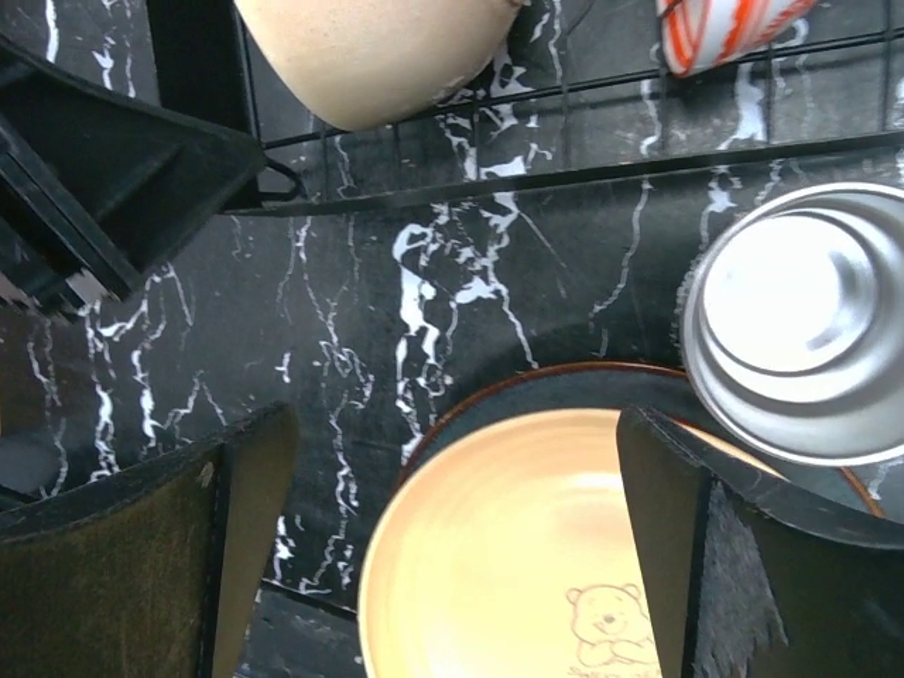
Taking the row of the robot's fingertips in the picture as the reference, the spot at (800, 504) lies below it.
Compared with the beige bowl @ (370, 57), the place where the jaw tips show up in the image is lower.
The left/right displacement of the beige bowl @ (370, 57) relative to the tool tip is 0.024 m to the left.
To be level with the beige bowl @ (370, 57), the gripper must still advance 0.092 m.
